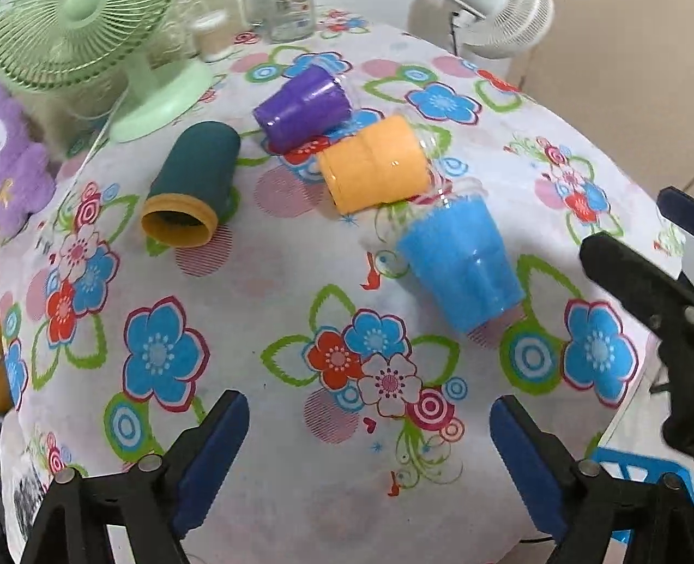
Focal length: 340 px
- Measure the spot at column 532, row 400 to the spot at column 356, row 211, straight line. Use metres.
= 0.199
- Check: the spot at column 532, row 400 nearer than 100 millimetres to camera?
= No.
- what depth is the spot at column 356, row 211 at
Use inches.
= 10.6
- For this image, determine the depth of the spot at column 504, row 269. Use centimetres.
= 18.7
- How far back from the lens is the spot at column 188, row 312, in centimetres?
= 24.3
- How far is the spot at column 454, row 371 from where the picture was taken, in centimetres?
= 21.3
